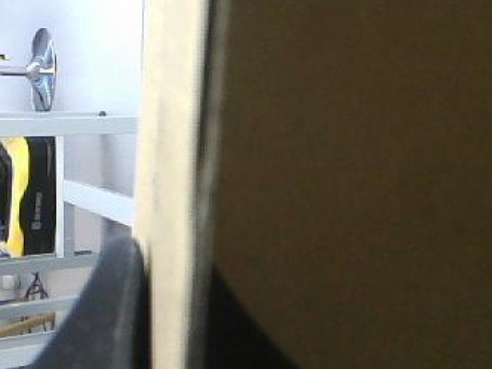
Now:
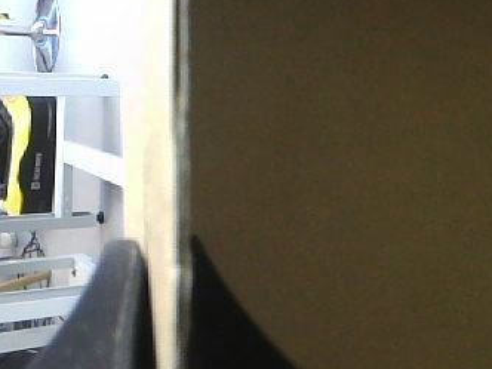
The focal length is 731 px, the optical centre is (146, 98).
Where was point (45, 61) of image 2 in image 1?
[42, 100]
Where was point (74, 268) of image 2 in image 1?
hidden
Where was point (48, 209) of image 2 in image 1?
[50, 249]
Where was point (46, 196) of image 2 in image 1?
[48, 236]
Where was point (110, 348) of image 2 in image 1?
on the gripper
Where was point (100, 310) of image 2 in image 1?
on the gripper
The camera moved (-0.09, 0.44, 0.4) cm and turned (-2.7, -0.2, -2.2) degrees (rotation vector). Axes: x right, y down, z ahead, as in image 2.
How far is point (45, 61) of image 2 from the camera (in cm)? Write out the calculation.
In image 1: (42, 100)
Lens distortion: small
With the camera's turn undone = (42, 100) rotated by (2.7, 0.2, 2.2) degrees = (45, 62)
Parallax in y = 62 - 61 = 1 px, too small to triangulate
Estimated depth ≈ 384.8 cm
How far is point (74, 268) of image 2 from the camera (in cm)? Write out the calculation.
In image 1: hidden, so can't triangulate
Estimated depth ≈ 300.6 cm
